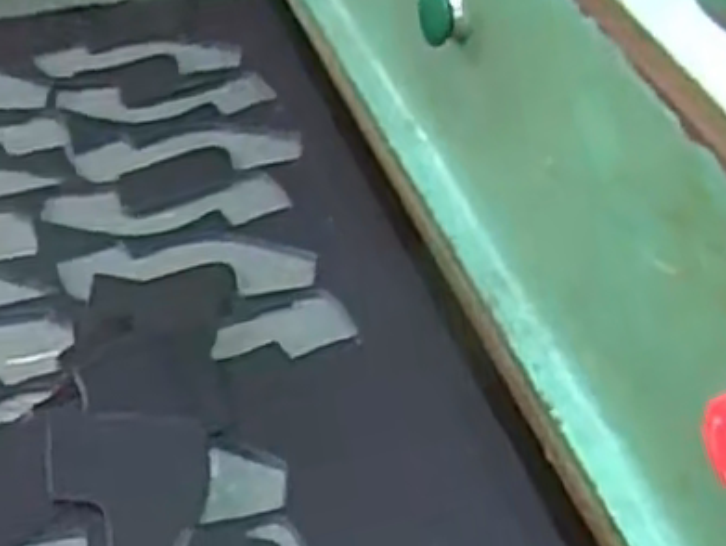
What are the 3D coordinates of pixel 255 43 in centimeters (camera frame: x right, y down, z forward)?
(-9.5, -20.1, 103.8)

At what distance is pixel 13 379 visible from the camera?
75.8cm

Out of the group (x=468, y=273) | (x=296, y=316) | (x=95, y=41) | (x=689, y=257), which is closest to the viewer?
(x=689, y=257)

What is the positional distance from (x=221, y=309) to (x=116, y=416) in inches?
4.38

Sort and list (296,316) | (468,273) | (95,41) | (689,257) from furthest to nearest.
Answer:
(95,41), (296,316), (468,273), (689,257)

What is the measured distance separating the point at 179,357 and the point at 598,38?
360 millimetres

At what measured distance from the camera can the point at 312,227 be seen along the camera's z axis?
84.3 centimetres

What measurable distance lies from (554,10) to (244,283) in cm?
33.6

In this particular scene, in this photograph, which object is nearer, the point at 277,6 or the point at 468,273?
the point at 468,273

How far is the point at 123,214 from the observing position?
882 mm

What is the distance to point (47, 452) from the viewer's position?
708mm

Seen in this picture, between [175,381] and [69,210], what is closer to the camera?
[175,381]

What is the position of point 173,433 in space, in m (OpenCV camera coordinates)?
(-0.112, 0.095, 0.713)

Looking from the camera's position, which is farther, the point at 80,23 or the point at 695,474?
the point at 80,23

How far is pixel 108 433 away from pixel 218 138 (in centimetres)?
29.1

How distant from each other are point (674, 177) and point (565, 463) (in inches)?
7.39

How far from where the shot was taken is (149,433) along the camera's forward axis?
710mm

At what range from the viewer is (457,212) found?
70.3 centimetres

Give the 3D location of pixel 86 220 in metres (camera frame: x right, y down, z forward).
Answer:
(-0.204, -0.039, 0.877)

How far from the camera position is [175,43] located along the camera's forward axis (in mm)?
1056

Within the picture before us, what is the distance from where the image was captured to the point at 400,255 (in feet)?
2.657

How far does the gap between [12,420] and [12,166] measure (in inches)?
10.63

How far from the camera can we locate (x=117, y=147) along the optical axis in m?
0.924
